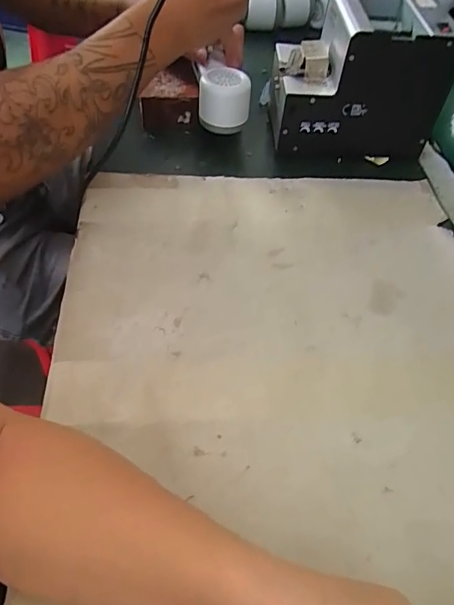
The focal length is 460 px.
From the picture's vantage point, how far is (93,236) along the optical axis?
465mm

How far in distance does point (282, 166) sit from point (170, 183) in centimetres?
14.9

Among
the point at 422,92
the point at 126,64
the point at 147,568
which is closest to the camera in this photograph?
the point at 147,568

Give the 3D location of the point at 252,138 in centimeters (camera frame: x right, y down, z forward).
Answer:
(3.3, -21.4, 60.4)

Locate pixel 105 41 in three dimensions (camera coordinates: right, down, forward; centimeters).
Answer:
(-10.8, -23.1, 41.6)

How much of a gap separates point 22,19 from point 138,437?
2.291ft

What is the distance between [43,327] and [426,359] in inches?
18.45

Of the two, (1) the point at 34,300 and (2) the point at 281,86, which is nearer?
(2) the point at 281,86

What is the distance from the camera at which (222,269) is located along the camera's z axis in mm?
442

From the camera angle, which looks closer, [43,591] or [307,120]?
[43,591]

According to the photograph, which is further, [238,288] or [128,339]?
[238,288]

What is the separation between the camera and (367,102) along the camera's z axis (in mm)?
520

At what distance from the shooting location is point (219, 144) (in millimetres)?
579

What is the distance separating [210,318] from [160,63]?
26.8 centimetres

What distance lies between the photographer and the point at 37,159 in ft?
1.300

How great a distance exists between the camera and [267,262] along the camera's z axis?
0.455 meters

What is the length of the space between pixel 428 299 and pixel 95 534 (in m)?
0.353

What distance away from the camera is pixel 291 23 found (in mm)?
802

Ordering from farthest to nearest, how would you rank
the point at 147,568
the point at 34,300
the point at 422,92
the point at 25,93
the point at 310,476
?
the point at 34,300 → the point at 422,92 → the point at 25,93 → the point at 310,476 → the point at 147,568

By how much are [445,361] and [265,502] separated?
0.657ft

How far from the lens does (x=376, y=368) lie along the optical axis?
1.265ft

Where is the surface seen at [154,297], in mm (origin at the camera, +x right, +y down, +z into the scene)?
(-66, -4, 421)

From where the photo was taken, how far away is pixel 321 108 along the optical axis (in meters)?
0.524
